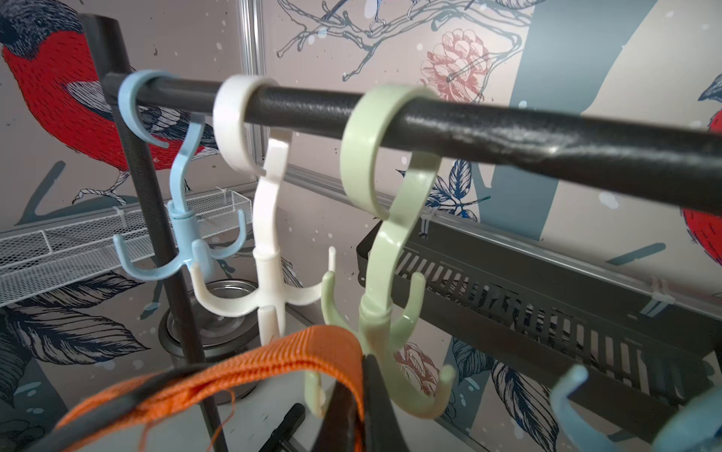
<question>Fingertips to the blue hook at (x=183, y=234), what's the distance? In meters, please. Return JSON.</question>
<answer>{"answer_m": 0.160}</answer>
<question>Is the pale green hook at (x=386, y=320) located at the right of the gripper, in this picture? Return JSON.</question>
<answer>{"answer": true}</answer>
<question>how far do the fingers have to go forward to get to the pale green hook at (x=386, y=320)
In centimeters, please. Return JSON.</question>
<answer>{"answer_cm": 2.0}</answer>
